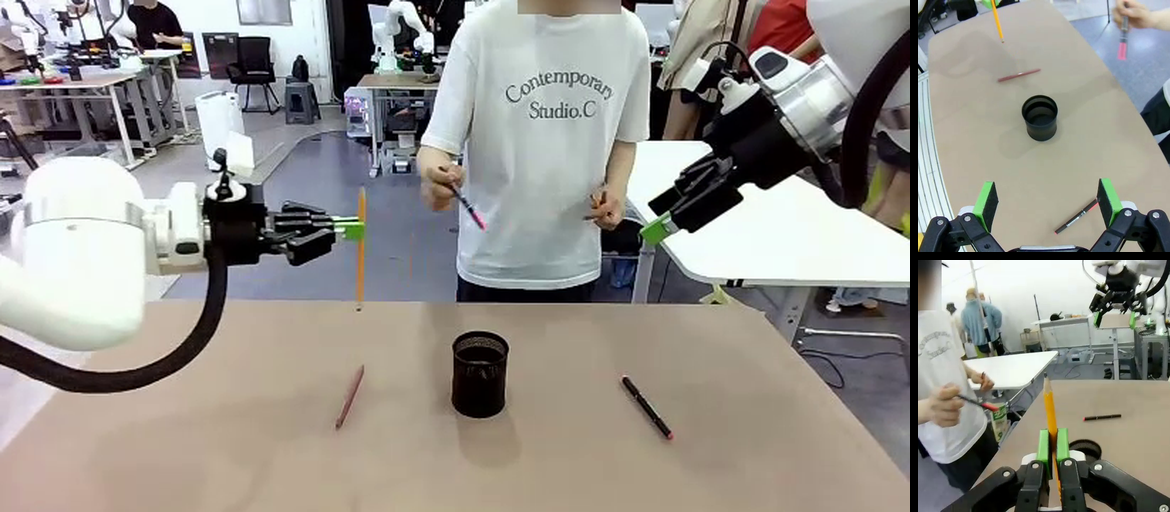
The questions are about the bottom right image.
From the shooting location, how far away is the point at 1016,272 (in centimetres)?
390.0

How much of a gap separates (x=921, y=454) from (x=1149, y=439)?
2548 millimetres

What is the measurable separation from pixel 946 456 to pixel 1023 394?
2364 millimetres

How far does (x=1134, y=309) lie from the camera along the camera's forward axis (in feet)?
1.275

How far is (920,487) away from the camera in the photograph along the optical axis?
1.527m

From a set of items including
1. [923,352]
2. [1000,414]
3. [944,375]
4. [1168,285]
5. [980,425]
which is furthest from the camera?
[1168,285]

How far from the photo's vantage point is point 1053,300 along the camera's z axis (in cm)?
401.0

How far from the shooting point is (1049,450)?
0.429ft

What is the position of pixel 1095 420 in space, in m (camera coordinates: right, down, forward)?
(0.178, 0.117, 0.636)

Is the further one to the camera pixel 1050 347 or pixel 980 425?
pixel 1050 347

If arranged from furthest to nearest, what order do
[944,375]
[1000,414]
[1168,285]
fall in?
[1168,285] → [1000,414] → [944,375]

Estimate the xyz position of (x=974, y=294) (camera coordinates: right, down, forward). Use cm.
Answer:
(-100.7, -129.6, 238.2)

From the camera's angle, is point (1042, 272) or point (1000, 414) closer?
point (1000, 414)

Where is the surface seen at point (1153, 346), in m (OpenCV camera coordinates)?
(1.722, -0.636, 2.612)

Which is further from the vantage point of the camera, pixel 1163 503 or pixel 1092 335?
pixel 1092 335

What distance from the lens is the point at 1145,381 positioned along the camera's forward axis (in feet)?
2.611

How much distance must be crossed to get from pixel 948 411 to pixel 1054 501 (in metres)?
0.311

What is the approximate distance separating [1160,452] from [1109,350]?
4.037 m

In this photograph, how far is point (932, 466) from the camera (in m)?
1.804

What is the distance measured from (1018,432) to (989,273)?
15.458 feet

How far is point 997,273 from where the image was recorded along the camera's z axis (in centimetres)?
403.0

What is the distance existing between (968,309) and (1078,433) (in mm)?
2510

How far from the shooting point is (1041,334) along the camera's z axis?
409.8 centimetres
